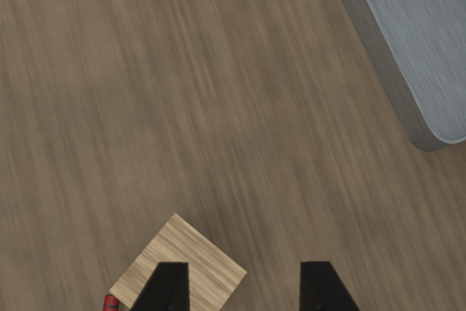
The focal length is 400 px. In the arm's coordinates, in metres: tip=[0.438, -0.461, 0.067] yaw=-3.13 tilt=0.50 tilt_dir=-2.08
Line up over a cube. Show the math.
Cube: pixel (203, 272)
Spot straight below the gripper: (193, 280)
Gap right in the picture ≈ 0.006 m
Gap up in the picture ≈ 0.005 m
Picture right, in the arm's axes = (cos(yaw), sin(yaw)) = (cos(-3.13), sin(-3.13)) = (-1.000, -0.012)
Picture up, in the arm's axes = (-sin(yaw), cos(yaw)) = (0.012, -1.000)
Move = gap right × picture right + gap up × picture up = 0.006 × (-1.000, -0.012) + 0.005 × (0.012, -1.000) = (-0.006, -0.005) m
New position = tip + move = (0.438, -0.461) + (-0.006, -0.005) = (0.432, -0.466) m
Length of the move = √((-0.006)² + (-0.005)²) = 0.008 m
Lined up before the move (within 0.02 m)? 0.008 < 0.02, so yes
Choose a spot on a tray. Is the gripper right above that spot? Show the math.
Tray: pixel (432, 58)
Spot straight below the gripper: (193, 280)
Gap right in the picture ≈ 0.253 m
Gap up in the picture ≈ 0.220 m
Picture right, in the arm's axes = (cos(yaw), sin(yaw)) = (cos(-3.13), sin(-3.13)) = (-1.000, -0.012)
Picture up, in the arm's axes = (-sin(yaw), cos(yaw)) = (0.012, -1.000)
Move = gap right × picture right + gap up × picture up = 0.253 × (-1.000, -0.012) + 0.220 × (0.012, -1.000) = (-0.250, -0.223) m
New position = tip + move = (0.438, -0.461) + (-0.250, -0.223) = (0.188, -0.684) m
Length of the move = √((-0.250)² + (-0.223)²) = 0.335 m
Lined up (within 0.02 m)? 0.335 ≥ 0.02, so no
